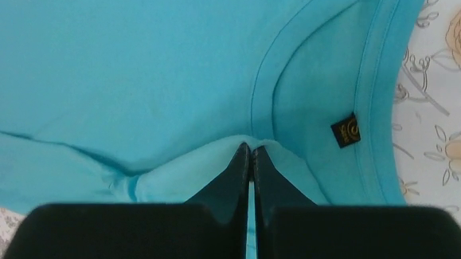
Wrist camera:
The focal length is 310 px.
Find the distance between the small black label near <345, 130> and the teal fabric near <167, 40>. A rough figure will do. around 15 cm
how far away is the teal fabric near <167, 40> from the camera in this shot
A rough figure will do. around 25 cm
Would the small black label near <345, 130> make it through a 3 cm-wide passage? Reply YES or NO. YES
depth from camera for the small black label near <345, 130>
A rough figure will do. around 19 cm
